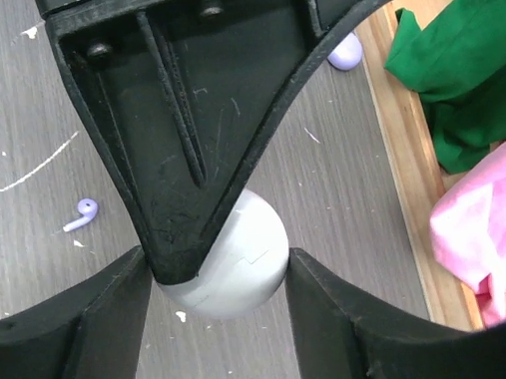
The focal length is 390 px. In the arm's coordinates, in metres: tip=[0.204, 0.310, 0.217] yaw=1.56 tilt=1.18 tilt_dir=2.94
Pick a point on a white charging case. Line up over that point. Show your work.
White charging case: at (244, 257)
Spot straight below the gripper: (217, 254)
Gap right in the picture: about 0.000 m
Gap up in the picture: about -0.004 m
Picture right, in the arm's axes = (cos(yaw), sin(yaw)) = (cos(1.56), sin(1.56)) = (0.011, 1.000)
Picture up, in the arm's axes = (-sin(yaw), cos(yaw)) = (-1.000, 0.011)
Move = gap right * picture right + gap up * picture up = 0.000 * (0.011, 1.000) + (-0.004) * (-1.000, 0.011) = (0.004, 0.000) m
Goal = tip + move = (0.204, 0.310) + (0.004, 0.000) = (0.208, 0.310) m
Length of the move = sqrt(0.004^2 + 0.000^2) = 0.004 m
Lined up before the move (within 0.02 m)? 0.004 < 0.02, so yes
